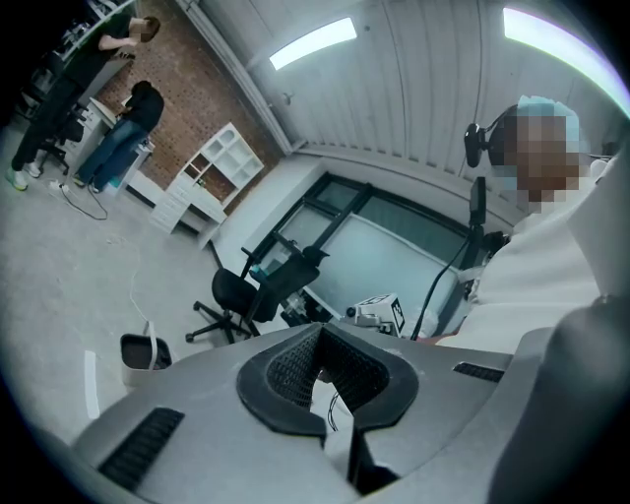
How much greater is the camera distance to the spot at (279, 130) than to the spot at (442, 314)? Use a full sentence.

Along the viewing axis, the spot at (279, 130) lies beyond the spot at (442, 314) by 105 centimetres.

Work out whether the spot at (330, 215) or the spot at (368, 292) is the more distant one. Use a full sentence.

From the camera's viewpoint, the farther of the spot at (330, 215) and the spot at (368, 292) is the spot at (330, 215).

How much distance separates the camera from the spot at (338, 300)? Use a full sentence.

Looking through the camera, the spot at (338, 300) is about 177 centimetres away.

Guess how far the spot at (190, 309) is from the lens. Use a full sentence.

The distance between the camera and the spot at (190, 309) comes out to 111 centimetres.

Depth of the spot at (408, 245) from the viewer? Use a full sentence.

From the lens, the spot at (408, 245) is about 168 centimetres away.

